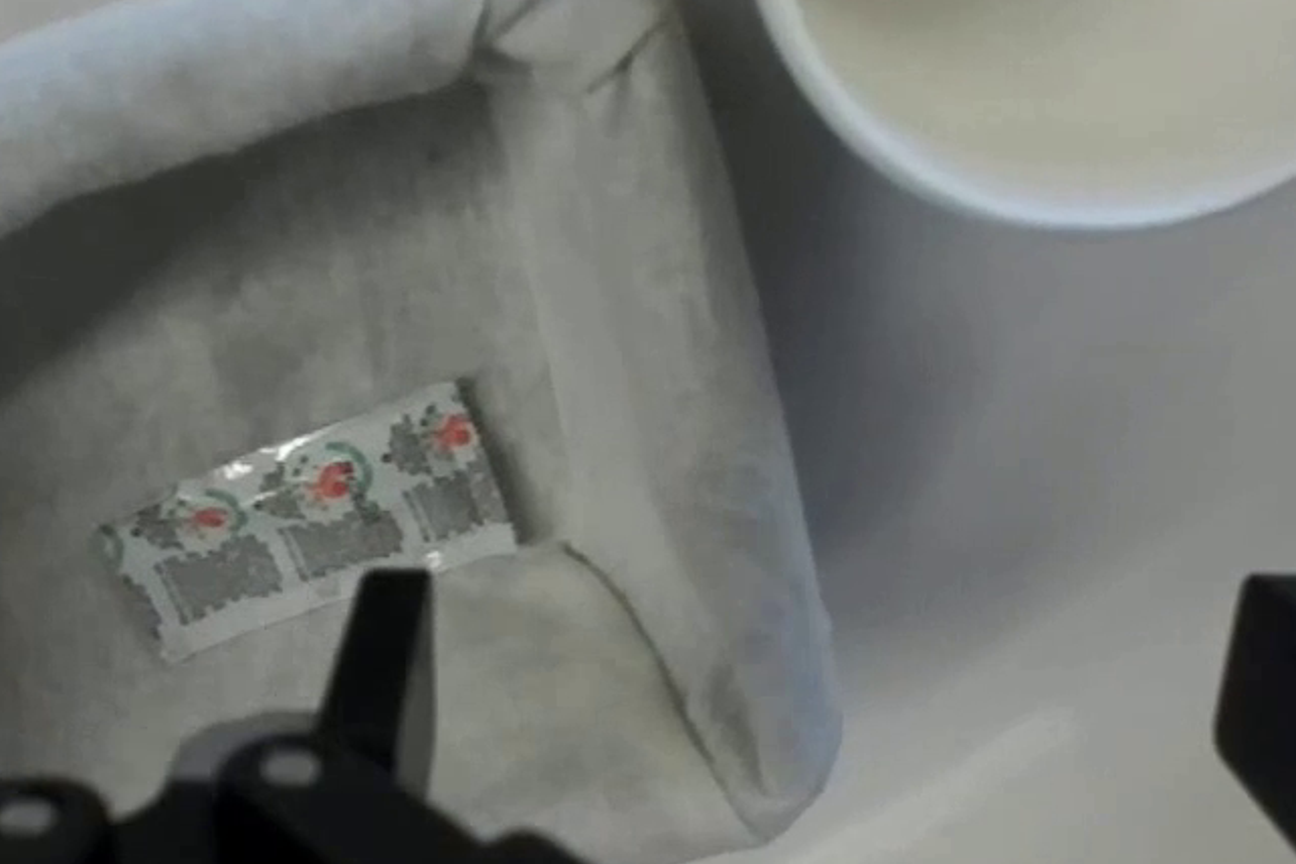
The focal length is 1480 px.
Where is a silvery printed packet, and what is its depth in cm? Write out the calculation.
Pixel: (368, 493)
Opposite edges: (133, 586), (489, 462)
Size in pixels = sqrt((489 - 133)^2 + (586 - 462)^2) = 377 px
Real size: about 7.2 cm
Depth = focal length * real size / size in pixels = 1480 * 7.2 / 377 = 28.3 cm
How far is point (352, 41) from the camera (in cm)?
17.6
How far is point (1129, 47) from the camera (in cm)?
20.0
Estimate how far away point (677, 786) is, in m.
0.23
